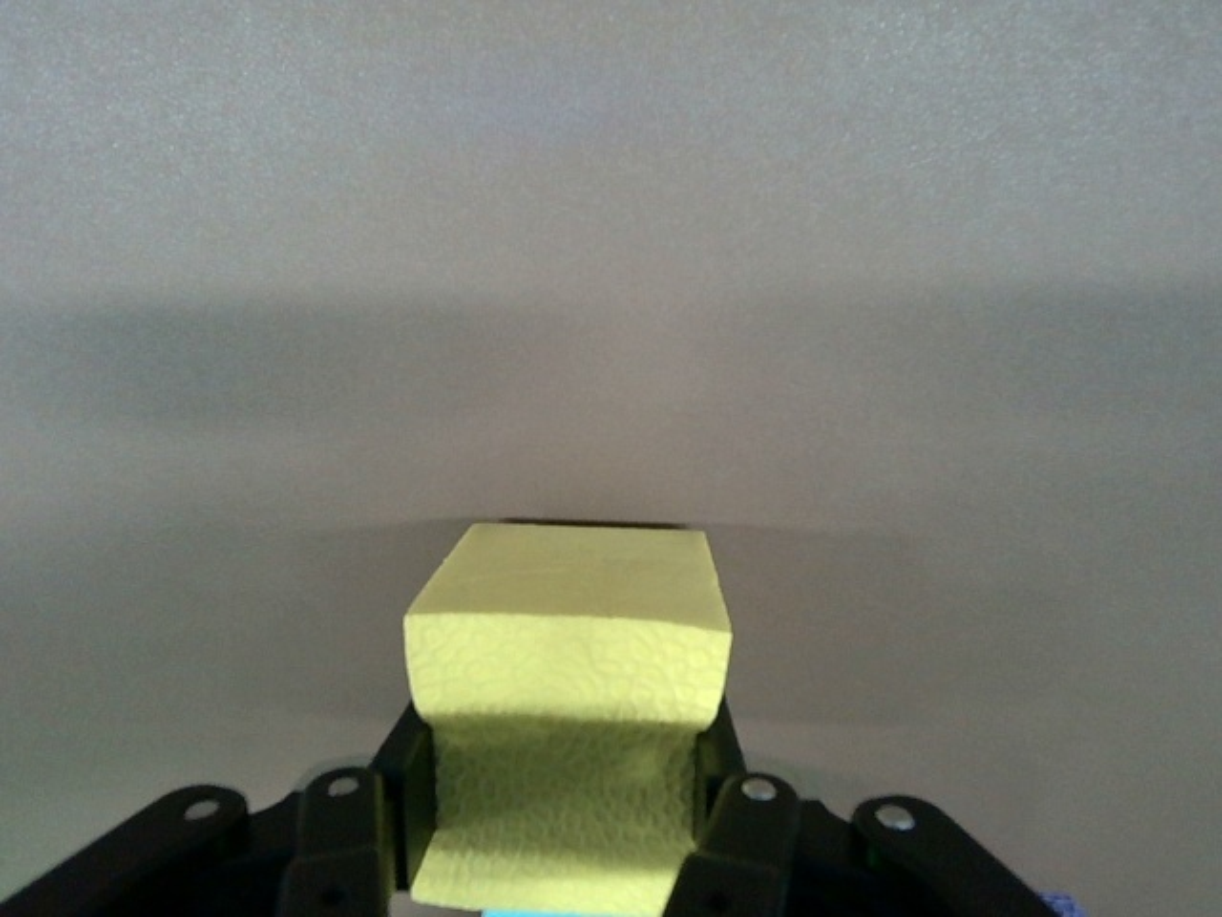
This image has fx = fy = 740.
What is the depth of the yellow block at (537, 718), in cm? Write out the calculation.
Real size ≈ 5.4 cm
Edge pixels: (421, 714), (707, 724)
Size in the image = sqrt((707 - 421)^2 + (724 - 714)^2) = 286 px
Distance = focal length * real size / size in the image = 740 * 5.4 / 286 = 14.0 cm
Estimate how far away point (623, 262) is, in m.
0.18
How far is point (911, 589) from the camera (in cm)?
20.3
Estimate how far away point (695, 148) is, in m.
0.17
